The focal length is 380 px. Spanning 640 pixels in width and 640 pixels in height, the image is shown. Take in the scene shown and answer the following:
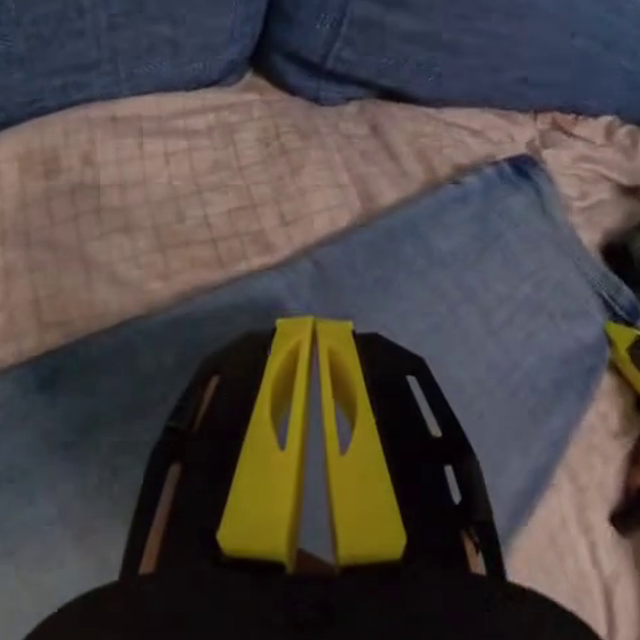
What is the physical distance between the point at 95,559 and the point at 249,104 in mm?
328

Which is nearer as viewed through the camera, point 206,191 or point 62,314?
point 62,314

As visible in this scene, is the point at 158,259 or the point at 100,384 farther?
the point at 158,259

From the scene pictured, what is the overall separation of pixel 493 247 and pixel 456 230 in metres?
0.04

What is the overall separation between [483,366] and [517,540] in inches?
5.08

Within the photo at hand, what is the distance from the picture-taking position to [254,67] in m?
0.28

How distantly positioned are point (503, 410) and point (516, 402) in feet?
0.05

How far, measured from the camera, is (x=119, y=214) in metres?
0.22

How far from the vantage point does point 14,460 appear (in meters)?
0.15

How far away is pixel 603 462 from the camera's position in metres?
0.26

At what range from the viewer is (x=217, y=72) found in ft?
0.84

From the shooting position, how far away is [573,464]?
251 mm

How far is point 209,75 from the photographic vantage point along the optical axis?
0.834 feet

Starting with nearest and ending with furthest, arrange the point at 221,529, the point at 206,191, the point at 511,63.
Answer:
the point at 221,529
the point at 206,191
the point at 511,63

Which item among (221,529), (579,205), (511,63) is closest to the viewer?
(221,529)

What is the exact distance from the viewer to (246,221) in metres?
0.25

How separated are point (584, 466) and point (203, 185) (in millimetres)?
367

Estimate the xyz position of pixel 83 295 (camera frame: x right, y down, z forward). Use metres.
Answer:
(-0.139, -0.014, 0.197)

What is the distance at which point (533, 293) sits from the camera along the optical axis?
0.948 feet

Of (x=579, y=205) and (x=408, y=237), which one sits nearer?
(x=408, y=237)

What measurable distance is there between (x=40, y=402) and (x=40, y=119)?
188 mm

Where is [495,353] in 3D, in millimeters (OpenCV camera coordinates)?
(127, 24, 256)

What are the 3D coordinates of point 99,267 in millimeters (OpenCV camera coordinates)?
(-133, -32, 204)
